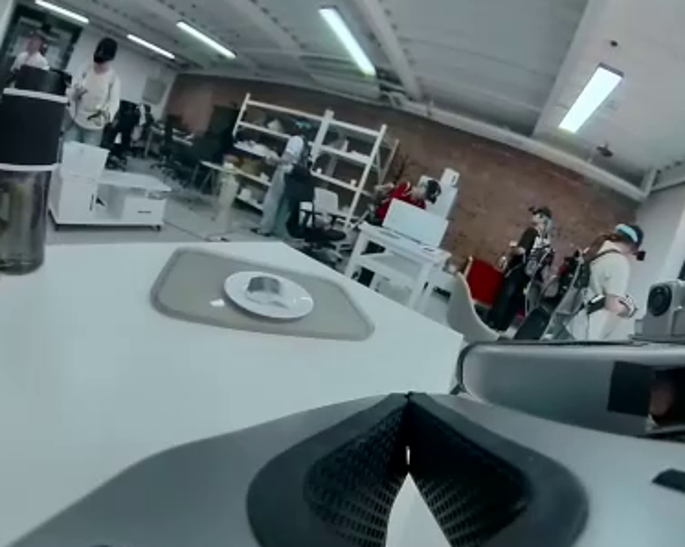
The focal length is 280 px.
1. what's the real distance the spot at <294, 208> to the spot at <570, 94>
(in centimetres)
They're about 324.1 centimetres apart.
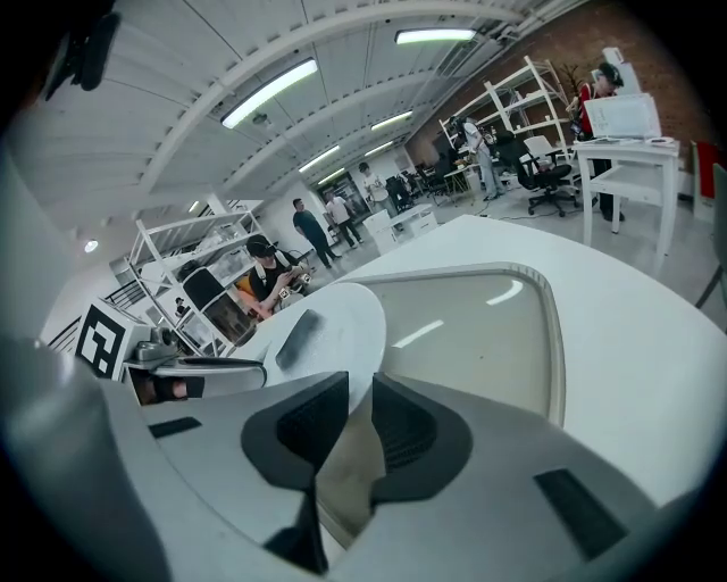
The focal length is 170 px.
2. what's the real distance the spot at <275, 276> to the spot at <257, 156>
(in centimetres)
They're about 302.3 centimetres apart.
